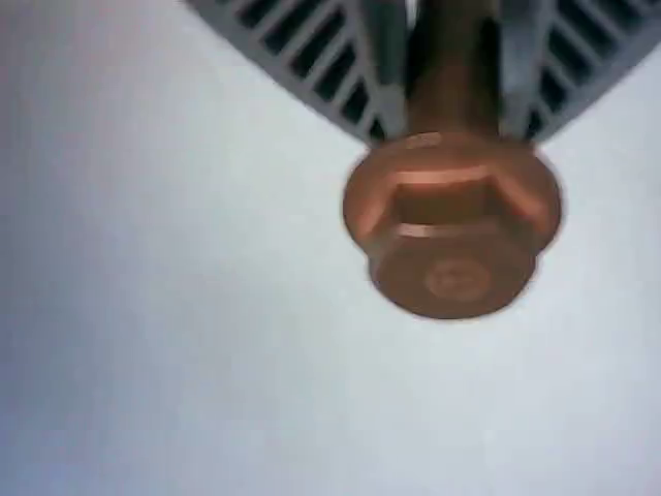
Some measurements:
**Question:** distance camera the spot at column 69, row 474
Give it in cm. No need to be exact. Leave out the unit.
**Answer:** 29

**Question:** distance camera the spot at column 598, row 458
Give it in cm. No need to be exact. Leave out the unit.
**Answer:** 28

**Question:** distance camera the spot at column 604, row 359
Give it in cm. No need to be exact. Leave out the unit.
**Answer:** 28

**Question:** distance camera the spot at column 306, row 373
Give it in cm. No need to be exact. Leave out the unit.
**Answer:** 28

**Question:** distance camera the spot at column 329, row 406
Give it in cm. No need to be exact. Leave out the unit.
**Answer:** 28

**Question:** distance camera the spot at column 304, row 312
Give it in cm. No need to be exact. Leave out the unit.
**Answer:** 28

**Question:** Is the spot at column 156, row 81 less than 50 cm away from where the picture was taken?
**Answer:** Yep.

**Question:** Roughly how far is the spot at column 306, row 373 from the spot at column 604, row 359 in the actual scene (cm)? No need to be exact. Leave out the unit.
**Answer:** 18

